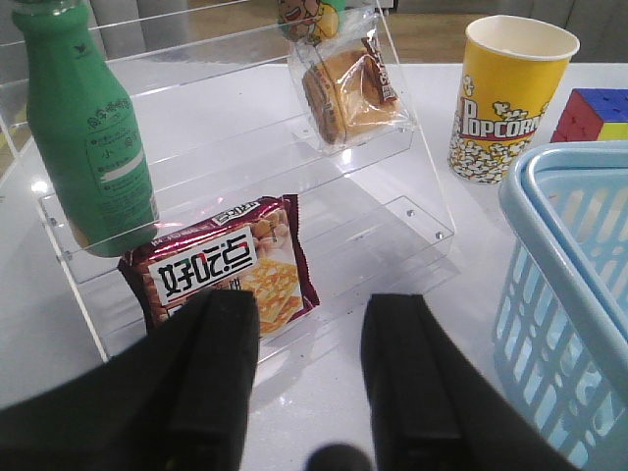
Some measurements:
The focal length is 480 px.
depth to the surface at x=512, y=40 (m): 0.582
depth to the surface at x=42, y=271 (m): 0.496
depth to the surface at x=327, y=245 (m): 0.535
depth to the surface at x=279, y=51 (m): 0.447
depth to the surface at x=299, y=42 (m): 0.456
